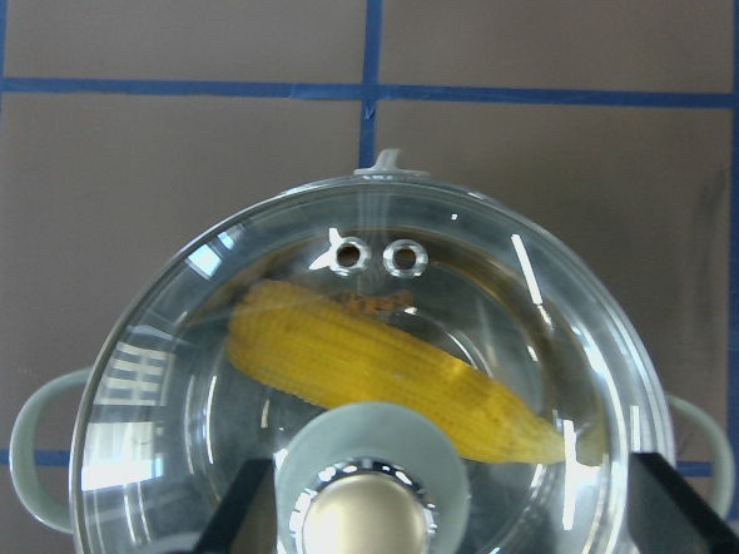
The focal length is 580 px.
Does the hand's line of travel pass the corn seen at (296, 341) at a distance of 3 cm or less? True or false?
false

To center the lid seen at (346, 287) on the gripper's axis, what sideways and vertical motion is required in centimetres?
4 cm left, 3 cm up

